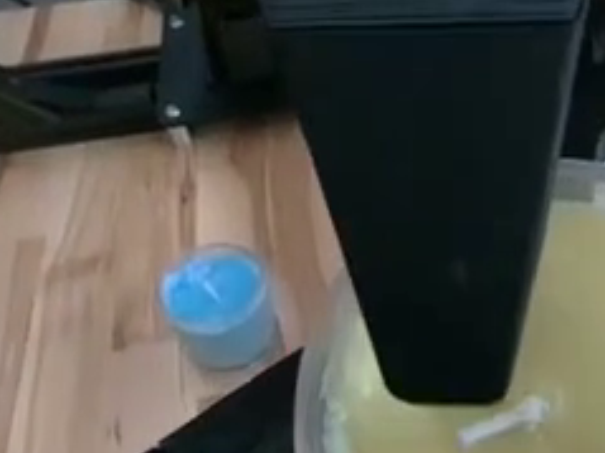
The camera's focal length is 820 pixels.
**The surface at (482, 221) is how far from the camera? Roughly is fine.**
7 cm

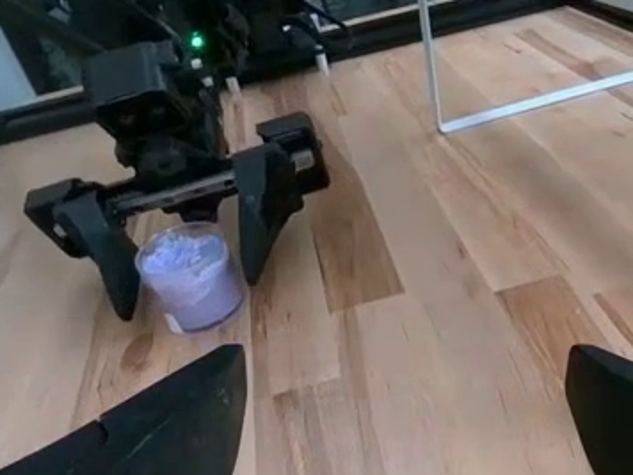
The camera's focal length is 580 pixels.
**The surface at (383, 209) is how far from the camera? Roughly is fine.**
40 cm

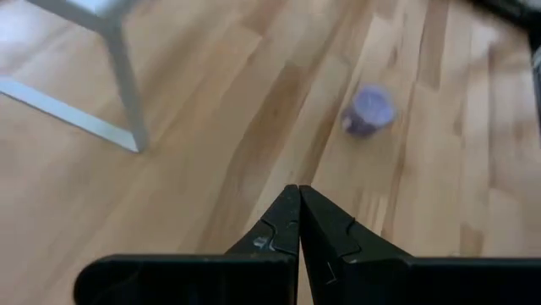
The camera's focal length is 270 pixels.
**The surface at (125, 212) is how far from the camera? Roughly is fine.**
23 cm

